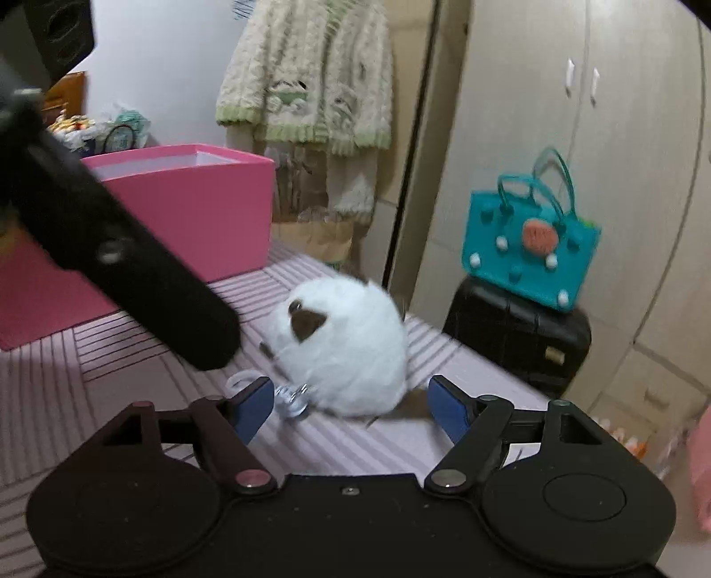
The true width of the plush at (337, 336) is 77 millimeters.
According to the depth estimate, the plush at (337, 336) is 165 millimeters from the camera.
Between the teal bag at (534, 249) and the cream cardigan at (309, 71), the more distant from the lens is the cream cardigan.
